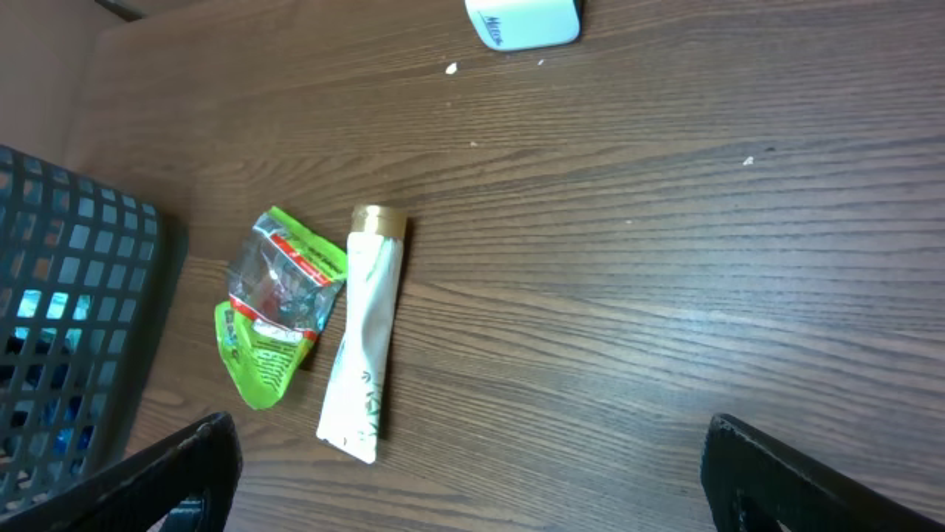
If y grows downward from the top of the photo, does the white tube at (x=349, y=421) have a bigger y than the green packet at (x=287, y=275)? yes
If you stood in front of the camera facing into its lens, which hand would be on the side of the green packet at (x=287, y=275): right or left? right
